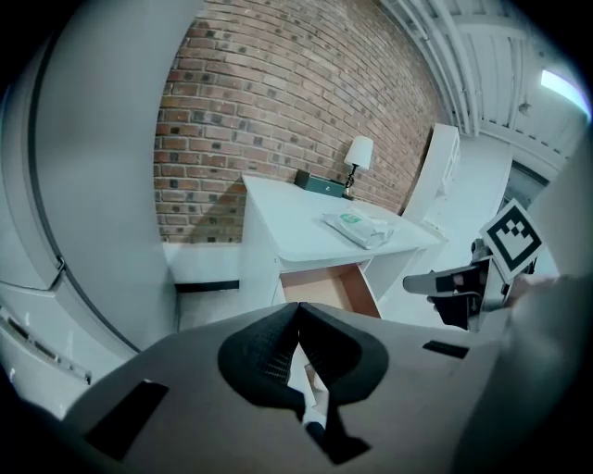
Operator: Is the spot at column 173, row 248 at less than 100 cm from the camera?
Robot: Yep.
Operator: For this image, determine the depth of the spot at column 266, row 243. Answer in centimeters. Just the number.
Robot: 36.1
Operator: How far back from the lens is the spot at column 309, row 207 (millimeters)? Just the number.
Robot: 439
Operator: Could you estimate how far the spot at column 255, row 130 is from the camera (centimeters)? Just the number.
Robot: 59.8
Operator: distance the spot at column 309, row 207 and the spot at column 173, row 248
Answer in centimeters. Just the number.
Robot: 77.5
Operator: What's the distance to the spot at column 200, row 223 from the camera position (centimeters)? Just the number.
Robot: 69.1
